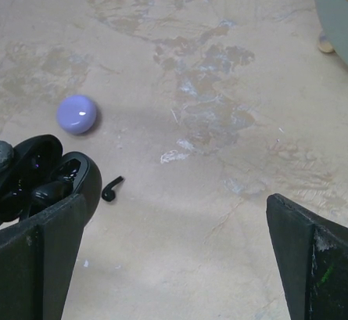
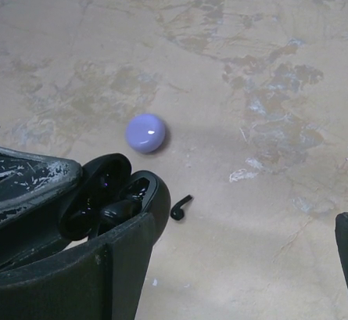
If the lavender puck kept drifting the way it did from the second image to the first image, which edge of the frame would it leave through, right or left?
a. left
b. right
a
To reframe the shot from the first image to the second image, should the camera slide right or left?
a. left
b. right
a
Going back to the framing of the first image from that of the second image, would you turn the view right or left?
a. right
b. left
a
